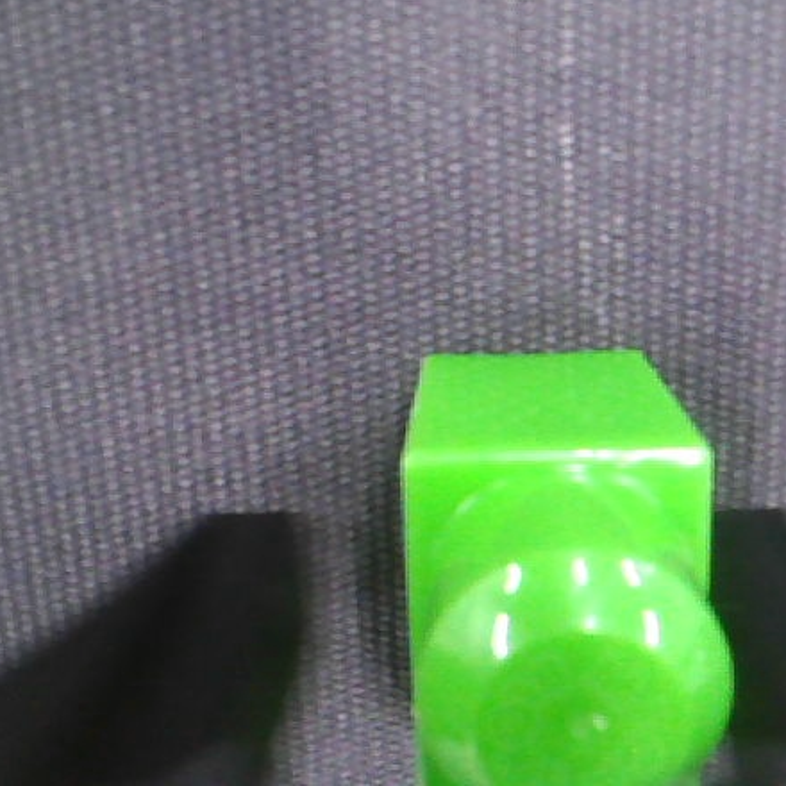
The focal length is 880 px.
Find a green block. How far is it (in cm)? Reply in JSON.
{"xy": [572, 656], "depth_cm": 7.7}
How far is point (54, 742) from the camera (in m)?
0.065
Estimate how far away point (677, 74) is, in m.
0.110
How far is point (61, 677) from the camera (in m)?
0.072
